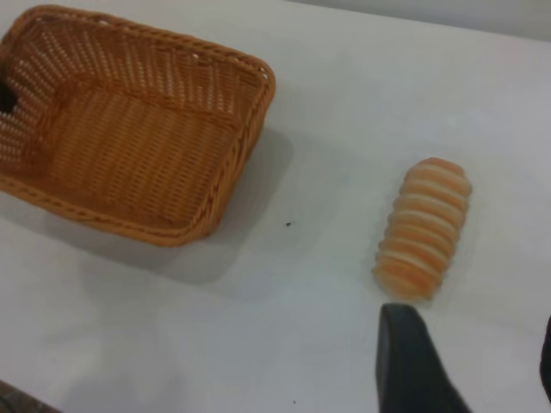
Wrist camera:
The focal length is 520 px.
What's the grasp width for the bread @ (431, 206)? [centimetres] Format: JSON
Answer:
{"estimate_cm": 6}
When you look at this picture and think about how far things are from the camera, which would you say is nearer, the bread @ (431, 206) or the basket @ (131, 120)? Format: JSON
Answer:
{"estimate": "bread"}
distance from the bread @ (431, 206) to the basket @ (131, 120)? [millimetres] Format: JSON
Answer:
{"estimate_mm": 357}
